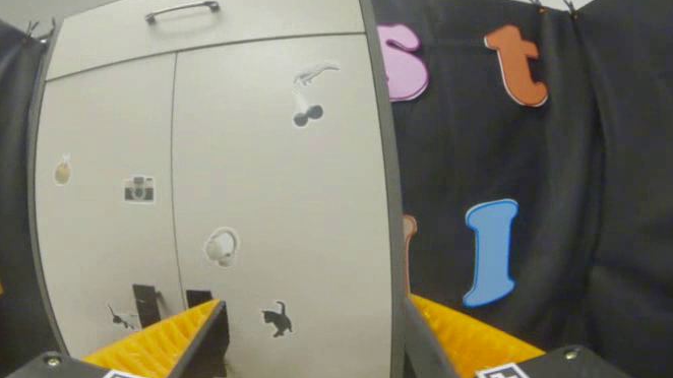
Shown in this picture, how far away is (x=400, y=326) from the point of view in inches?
13.23

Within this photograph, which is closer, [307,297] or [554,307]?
[307,297]

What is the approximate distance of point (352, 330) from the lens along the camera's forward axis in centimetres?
33.3

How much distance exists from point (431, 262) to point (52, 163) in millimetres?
727

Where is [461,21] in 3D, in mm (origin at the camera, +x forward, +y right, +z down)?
(729, 347, -499)

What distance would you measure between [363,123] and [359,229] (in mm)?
128

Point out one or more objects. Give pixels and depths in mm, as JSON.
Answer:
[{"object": "cabinet", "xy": [227, 222], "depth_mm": 330}]

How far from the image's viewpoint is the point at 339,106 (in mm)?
346

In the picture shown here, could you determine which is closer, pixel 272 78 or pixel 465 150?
pixel 272 78

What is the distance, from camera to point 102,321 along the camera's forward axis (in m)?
0.308

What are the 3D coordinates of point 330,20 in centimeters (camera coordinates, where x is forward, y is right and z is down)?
(36.2, -0.3, -23.9)

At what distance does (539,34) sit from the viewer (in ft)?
2.463

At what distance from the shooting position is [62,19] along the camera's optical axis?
13.17 inches

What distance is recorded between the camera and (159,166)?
0.327 metres

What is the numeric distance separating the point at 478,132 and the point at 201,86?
1.978 ft

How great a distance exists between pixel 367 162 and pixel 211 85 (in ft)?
0.668

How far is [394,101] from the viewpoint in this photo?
0.685 metres
